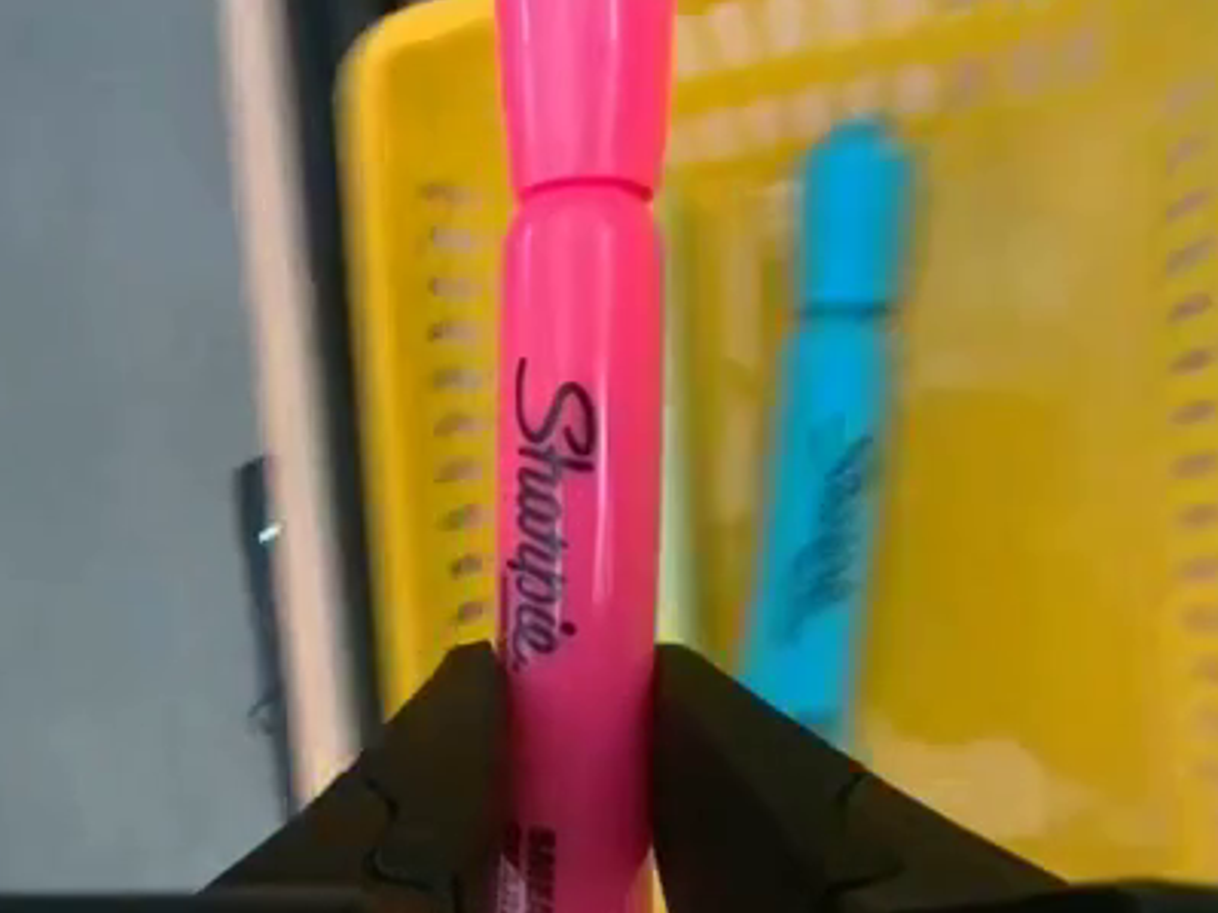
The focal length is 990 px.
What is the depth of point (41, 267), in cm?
145.6
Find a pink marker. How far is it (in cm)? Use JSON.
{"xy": [569, 425], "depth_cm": 8.8}
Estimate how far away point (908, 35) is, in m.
0.146
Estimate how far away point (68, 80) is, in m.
1.421
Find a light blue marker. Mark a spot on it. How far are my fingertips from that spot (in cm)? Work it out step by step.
Where the fingertips would meet: at (580, 698), depth ≈ 11.0 cm
Light blue marker: at (828, 456), depth ≈ 14.4 cm
Ahead = object depth − fingertip depth = 14.4 − 11.0 = 3.4 cm
Right of the fingertips ≈ 3.9 cm
Down from the fingertips ≈ -2.9 cm
Straight-line distance = √(ahead² + right² + down²) = √(3.4² + 3.9² + (-2.9)²) = 5.9 cm
